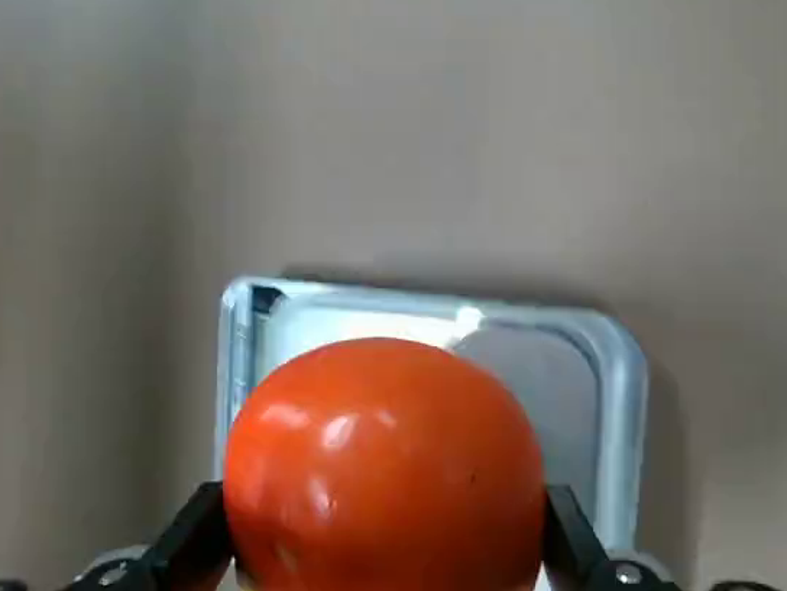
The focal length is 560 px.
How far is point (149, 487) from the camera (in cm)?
36.2
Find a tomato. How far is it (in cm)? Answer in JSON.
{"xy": [385, 485], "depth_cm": 11.5}
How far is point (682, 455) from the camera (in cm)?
19.2
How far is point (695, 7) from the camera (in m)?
0.188
